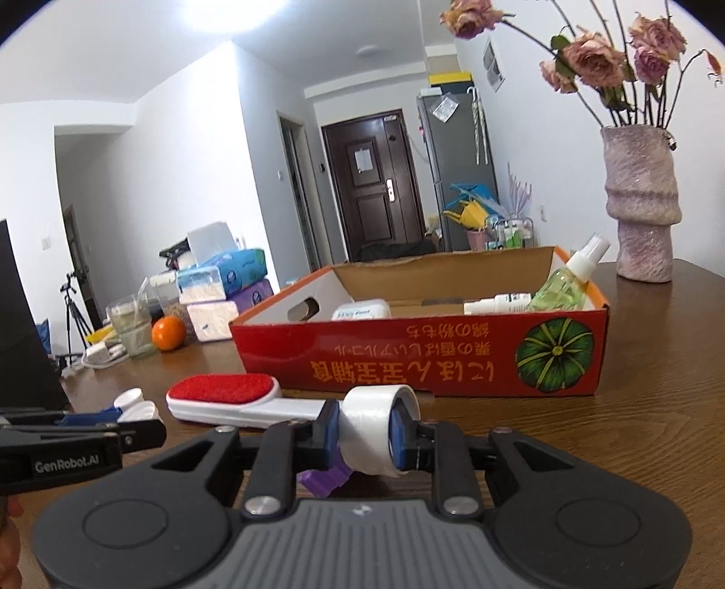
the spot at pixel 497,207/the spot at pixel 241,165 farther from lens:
the spot at pixel 241,165
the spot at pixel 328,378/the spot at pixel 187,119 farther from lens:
the spot at pixel 187,119
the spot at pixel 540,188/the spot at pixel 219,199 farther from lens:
the spot at pixel 219,199
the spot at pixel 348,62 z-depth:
10.4 feet
